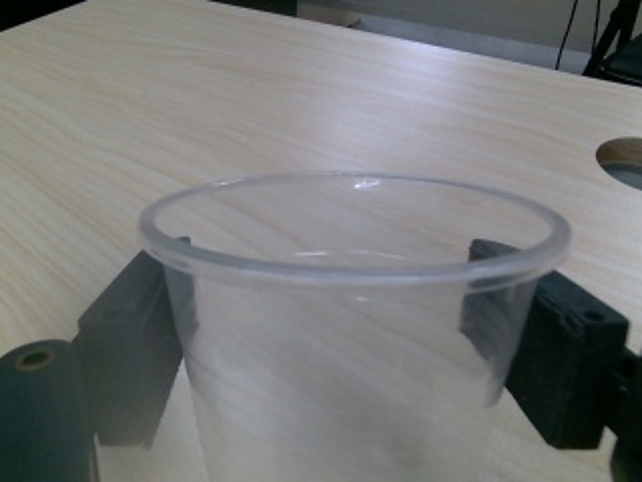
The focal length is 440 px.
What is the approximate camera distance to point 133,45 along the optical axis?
0.376m

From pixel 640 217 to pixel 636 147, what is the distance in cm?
6.8

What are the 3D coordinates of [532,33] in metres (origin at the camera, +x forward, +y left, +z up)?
(1.357, -0.637, 0.629)

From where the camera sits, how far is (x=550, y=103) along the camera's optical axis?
281 millimetres

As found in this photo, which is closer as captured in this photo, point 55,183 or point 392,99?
point 55,183

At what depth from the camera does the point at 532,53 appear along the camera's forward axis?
54.33 inches

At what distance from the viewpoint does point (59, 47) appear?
382mm

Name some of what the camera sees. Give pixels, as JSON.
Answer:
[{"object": "clear cup", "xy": [354, 332]}]

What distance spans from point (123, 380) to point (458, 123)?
248 mm

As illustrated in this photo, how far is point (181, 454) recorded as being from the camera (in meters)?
0.137

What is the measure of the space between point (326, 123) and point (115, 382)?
23.0 cm

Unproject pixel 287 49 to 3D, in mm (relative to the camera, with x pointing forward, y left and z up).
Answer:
(353, 27, 156)

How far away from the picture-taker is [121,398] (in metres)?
0.067

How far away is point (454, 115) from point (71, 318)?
238 millimetres

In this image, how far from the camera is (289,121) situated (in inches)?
10.85

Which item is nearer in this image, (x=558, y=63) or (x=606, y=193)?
(x=606, y=193)

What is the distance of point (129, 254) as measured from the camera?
20.0 centimetres

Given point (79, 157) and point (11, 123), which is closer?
point (79, 157)
